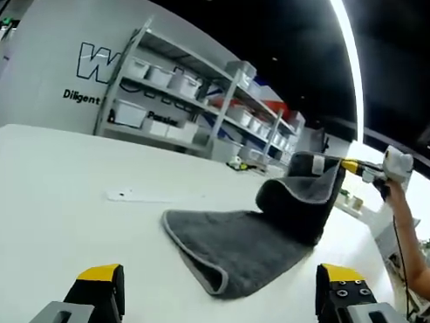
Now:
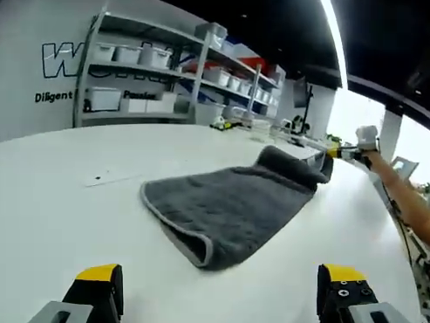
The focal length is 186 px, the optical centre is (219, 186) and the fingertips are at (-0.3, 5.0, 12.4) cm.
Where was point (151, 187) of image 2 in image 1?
[172, 215]
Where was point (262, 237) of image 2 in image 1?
[266, 278]
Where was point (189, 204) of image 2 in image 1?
[206, 238]
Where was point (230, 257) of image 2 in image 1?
[240, 290]
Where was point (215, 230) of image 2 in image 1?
[229, 264]
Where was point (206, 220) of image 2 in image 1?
[221, 255]
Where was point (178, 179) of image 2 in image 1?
[197, 213]
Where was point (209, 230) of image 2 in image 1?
[223, 264]
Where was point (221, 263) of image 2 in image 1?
[232, 294]
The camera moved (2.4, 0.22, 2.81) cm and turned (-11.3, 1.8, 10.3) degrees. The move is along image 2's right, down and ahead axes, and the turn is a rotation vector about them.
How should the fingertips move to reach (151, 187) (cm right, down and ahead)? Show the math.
Same point in image 1: (172, 215)
Lens distortion: too large to triangulate
Depth ≈ 28.5 cm
Right of the camera ≈ -10.9 cm
Down from the camera ≈ 0.1 cm
From the fingertips = (right, down, depth) - fingertips = (-10.9, 0.1, 28.5) - (-0.3, 5.0, 12.4) = (-10.6, -4.9, 16.1) cm
Is that point where the fingertips would close? no
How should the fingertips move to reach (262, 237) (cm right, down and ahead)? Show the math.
Same point in image 1: (266, 278)
Lens distortion: too large to triangulate
Depth ≈ 22.8 cm
Right of the camera ≈ 5.5 cm
Down from the camera ≈ 6.6 cm
From the fingertips = (right, down, depth) - fingertips = (5.5, 6.6, 22.8) - (-0.3, 5.0, 12.4) = (5.8, 1.6, 10.4) cm
Is that point where the fingertips would close? no
